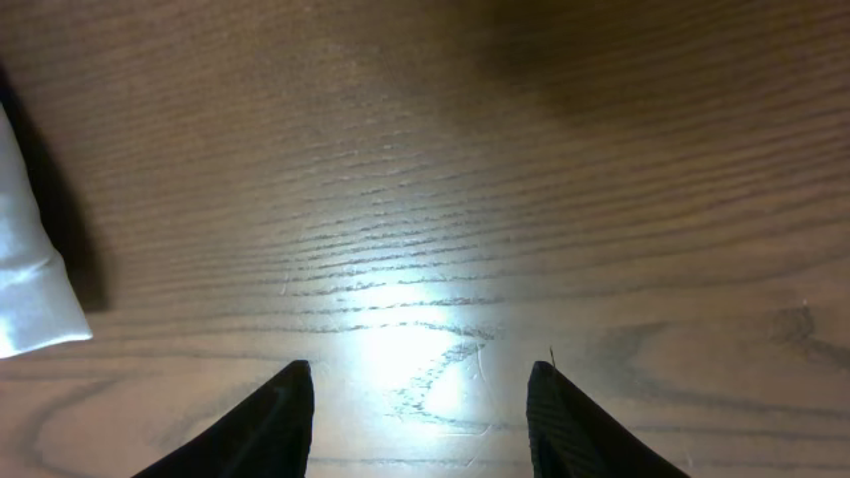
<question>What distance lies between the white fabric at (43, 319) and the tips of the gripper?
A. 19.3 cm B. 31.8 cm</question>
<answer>A. 19.3 cm</answer>
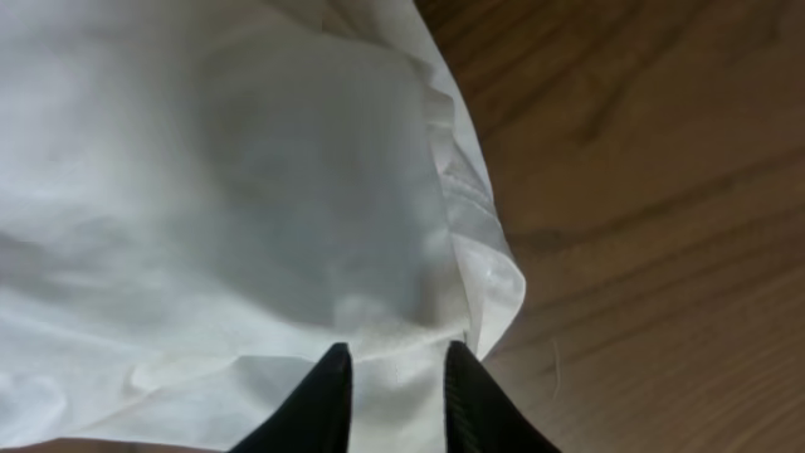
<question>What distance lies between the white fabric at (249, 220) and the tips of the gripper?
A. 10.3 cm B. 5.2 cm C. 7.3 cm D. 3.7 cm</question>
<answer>C. 7.3 cm</answer>
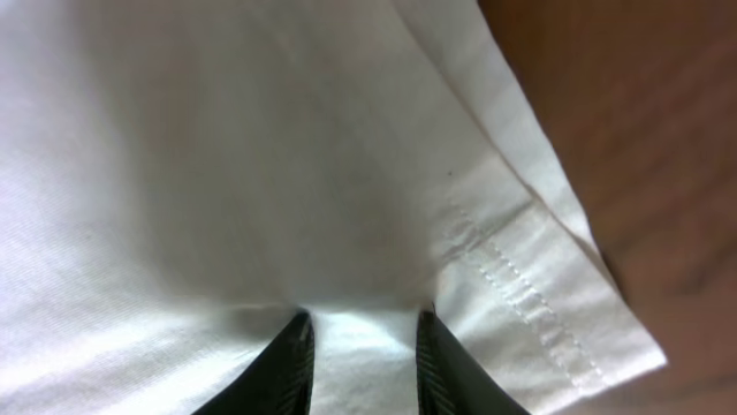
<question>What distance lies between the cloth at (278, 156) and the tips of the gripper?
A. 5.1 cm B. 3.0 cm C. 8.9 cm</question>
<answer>A. 5.1 cm</answer>
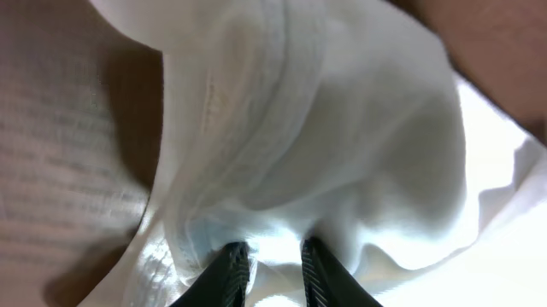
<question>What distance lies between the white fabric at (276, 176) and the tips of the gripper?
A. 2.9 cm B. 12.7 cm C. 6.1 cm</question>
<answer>A. 2.9 cm</answer>
